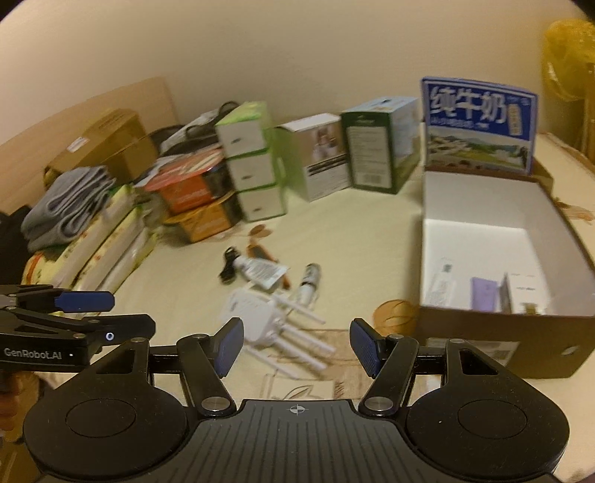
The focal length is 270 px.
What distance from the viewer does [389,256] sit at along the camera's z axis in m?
0.464

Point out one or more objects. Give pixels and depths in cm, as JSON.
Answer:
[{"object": "white router", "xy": [253, 316], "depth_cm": 36.2}, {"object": "lilac slab", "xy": [483, 294], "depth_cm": 33.1}, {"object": "brown open-topped box", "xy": [494, 334], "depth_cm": 20.8}]

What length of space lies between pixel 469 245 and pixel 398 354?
0.453 m

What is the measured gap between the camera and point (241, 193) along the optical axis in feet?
2.003

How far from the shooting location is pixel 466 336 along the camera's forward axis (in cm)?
22.3

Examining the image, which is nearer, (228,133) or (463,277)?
(463,277)

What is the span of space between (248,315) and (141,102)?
1.331 m

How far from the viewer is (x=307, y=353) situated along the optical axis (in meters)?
0.350

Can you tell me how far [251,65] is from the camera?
42.67 inches

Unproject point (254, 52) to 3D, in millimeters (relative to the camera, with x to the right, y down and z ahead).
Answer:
(-196, -963, 1038)

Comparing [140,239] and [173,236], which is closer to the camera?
[140,239]

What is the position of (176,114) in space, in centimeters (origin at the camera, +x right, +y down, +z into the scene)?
(-68.1, -81.7, 132.5)

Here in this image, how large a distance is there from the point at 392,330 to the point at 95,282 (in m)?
0.597

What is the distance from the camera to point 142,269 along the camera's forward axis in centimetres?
60.3

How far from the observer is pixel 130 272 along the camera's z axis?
602 mm

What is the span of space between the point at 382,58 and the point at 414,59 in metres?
0.144

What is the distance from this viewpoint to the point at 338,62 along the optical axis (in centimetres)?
100.6
